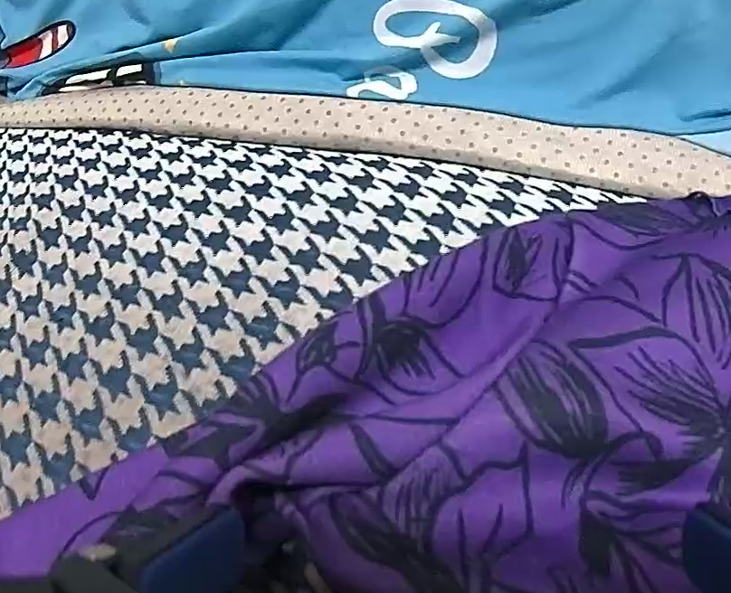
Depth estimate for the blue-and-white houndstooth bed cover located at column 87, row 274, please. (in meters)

Depth: 0.313 m.

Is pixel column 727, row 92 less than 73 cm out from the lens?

Yes.

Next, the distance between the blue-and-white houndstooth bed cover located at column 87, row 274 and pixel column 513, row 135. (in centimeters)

Approximately 23.3 cm.

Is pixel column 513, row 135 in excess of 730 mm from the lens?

No.

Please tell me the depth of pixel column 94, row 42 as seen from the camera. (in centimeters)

Pixel column 94, row 42 sits about 44.6 cm away.

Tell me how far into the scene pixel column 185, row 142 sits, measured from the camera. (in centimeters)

Roughly 41.1 cm.

